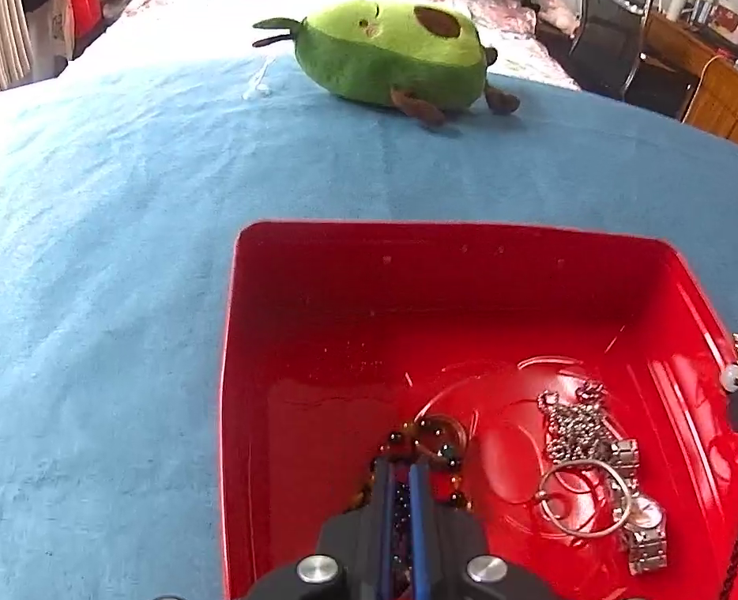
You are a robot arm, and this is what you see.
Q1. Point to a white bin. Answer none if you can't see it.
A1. none

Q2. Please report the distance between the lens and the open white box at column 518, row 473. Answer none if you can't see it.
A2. none

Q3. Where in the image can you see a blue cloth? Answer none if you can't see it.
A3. column 3, row 315

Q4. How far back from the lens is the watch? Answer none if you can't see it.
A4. 19.6 centimetres.

